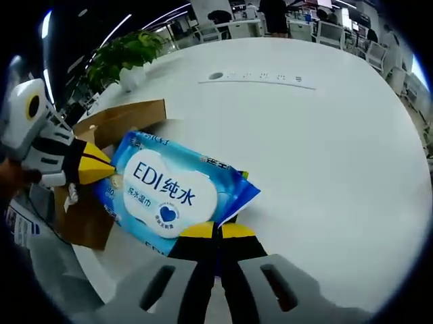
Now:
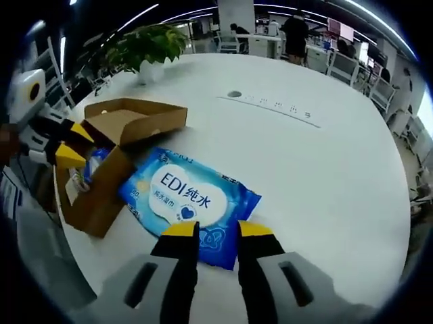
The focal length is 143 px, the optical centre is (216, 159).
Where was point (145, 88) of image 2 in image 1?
[130, 94]
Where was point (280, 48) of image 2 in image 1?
[262, 28]
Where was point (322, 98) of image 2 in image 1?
[311, 62]
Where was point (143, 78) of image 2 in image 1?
[126, 86]
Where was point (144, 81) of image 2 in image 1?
[128, 88]
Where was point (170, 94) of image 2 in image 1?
[153, 93]
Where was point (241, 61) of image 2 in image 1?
[222, 45]
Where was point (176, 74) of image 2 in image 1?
[158, 74]
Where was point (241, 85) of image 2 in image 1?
[223, 66]
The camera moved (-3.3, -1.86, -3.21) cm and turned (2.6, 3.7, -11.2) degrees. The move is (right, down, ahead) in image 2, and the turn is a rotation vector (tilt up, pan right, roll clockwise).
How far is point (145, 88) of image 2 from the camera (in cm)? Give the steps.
Match in image 1: (130, 94)
Lens distortion: too large to triangulate
Estimated depth ≈ 53.1 cm
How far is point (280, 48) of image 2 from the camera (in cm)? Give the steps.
Match in image 1: (262, 28)
Lens distortion: too large to triangulate
Estimated depth ≈ 193.7 cm
